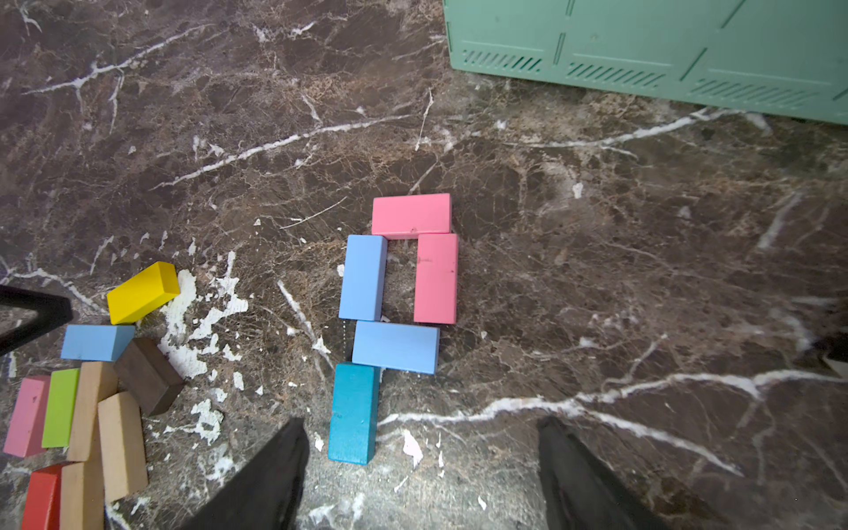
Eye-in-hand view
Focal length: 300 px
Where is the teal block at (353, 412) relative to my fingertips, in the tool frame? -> 4.8cm left; 9.0cm down; 8.0cm forward.
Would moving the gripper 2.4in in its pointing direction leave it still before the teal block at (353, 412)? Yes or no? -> Yes.
